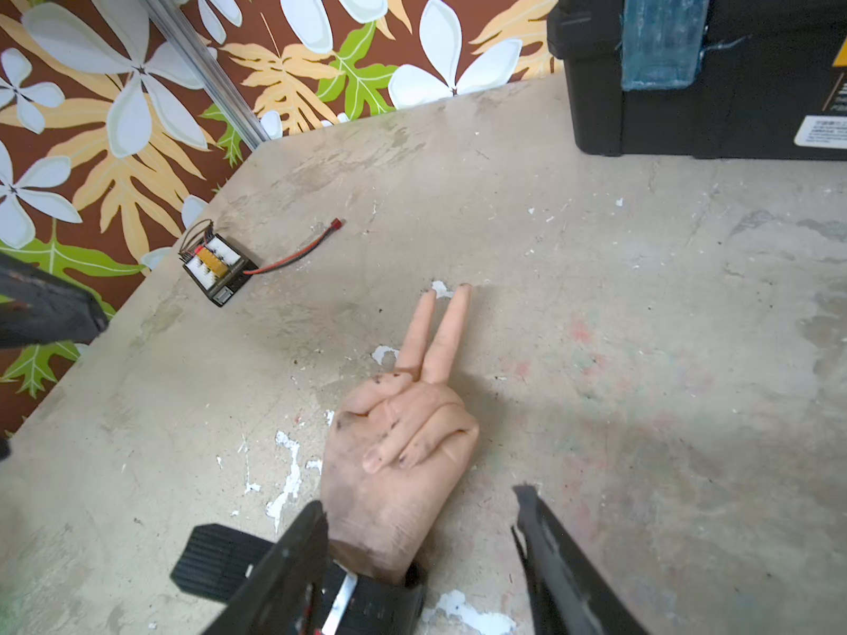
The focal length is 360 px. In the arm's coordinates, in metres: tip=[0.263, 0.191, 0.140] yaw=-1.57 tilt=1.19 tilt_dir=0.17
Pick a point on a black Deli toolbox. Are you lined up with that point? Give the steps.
Black Deli toolbox: at (746, 78)
Going straight down, the gripper lands at: (519, 576)
Gap right in the image: about 0.199 m
Gap up in the image: about 0.237 m
Image right, in the arm's axes = (cos(yaw), sin(yaw)) = (cos(-1.57), sin(-1.57)) = (0.001, -1.000)
Image up, in the arm's axes = (-sin(yaw), cos(yaw)) = (1.000, 0.001)
Move = gap right * image right + gap up * image up = 0.199 * (0.001, -1.000) + 0.237 * (1.000, 0.001) = (0.237, -0.199) m
New position = tip + move = (0.263, 0.191) + (0.237, -0.199) = (0.500, -0.008) m
Distance to move = sqrt(0.237^2 + (-0.199)^2) = 0.309 m
Lined up (within 0.02 m)? 0.309 >= 0.02, so no
